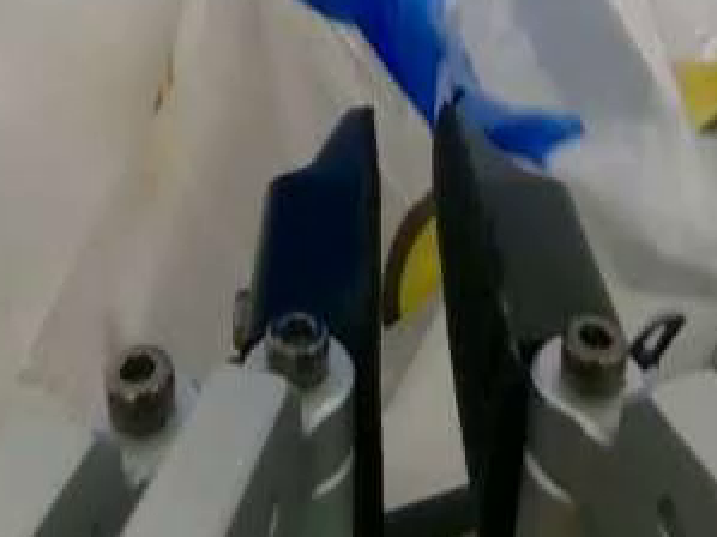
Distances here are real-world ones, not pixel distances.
[request] How far does point (39, 142) sit from point (46, 207)?
[reply] 0.024 metres
[request] Not the pixel distance, the real one: how far is point (217, 507) from point (104, 51)?
A) 0.399 metres
B) 0.270 metres
C) 0.869 metres
D) 0.589 metres
[reply] B
[request] what's the real distance point (624, 473) to point (142, 49)
A) 0.195 metres
B) 0.275 metres
[reply] B
